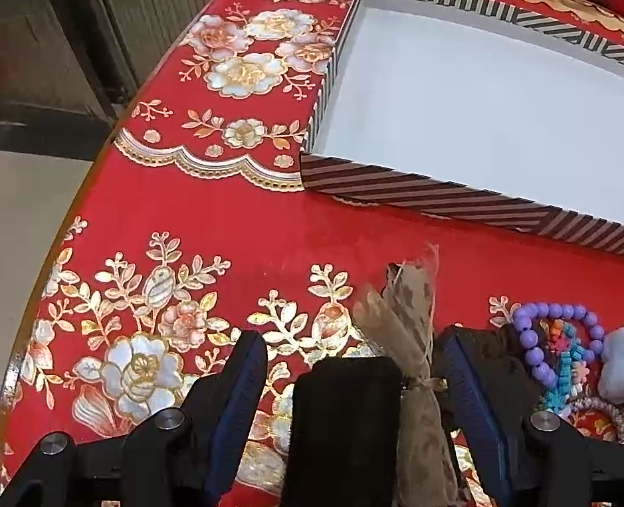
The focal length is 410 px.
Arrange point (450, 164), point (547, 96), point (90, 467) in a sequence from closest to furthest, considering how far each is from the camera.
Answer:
point (90, 467)
point (450, 164)
point (547, 96)

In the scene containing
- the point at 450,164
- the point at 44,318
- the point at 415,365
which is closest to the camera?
the point at 415,365

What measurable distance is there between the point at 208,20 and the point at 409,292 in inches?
11.90

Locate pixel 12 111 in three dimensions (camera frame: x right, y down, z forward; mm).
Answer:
(-1299, -584, 1332)

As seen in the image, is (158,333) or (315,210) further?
(315,210)

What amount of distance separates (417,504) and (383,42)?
13.14 inches

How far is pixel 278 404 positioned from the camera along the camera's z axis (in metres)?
0.202

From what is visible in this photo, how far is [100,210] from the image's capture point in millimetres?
247

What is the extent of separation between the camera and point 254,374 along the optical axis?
0.350 ft

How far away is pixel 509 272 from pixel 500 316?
29 millimetres

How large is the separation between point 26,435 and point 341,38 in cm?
34.8

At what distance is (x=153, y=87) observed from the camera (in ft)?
0.939

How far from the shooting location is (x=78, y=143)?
1.348 m

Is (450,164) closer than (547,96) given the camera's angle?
Yes

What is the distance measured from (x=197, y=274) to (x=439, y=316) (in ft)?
0.460

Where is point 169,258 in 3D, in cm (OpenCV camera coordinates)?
(-8.7, 0.3, 23.9)

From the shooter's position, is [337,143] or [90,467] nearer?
[90,467]

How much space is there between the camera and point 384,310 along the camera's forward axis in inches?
7.37

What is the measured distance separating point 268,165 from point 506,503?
23.8cm

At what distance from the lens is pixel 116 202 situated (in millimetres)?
251

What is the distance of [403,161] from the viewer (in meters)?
0.260

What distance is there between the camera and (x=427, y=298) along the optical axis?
18.9cm

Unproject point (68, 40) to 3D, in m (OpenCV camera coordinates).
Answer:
(-0.720, -0.598, 0.909)
